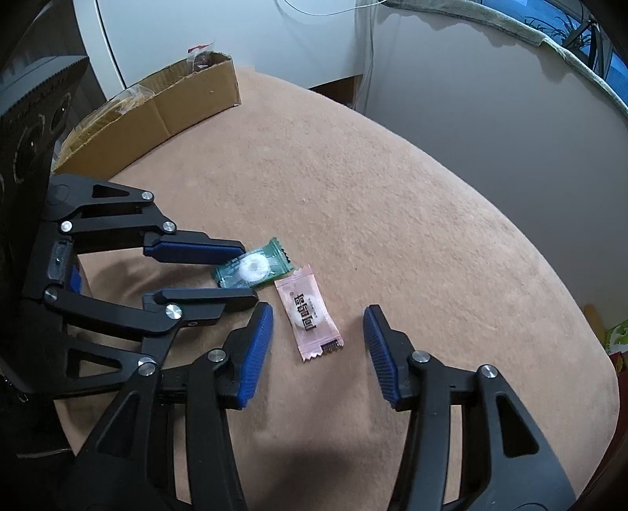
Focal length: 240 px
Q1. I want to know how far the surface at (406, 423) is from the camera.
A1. 94 mm

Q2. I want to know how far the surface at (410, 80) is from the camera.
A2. 498 mm

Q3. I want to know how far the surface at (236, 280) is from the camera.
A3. 135 mm

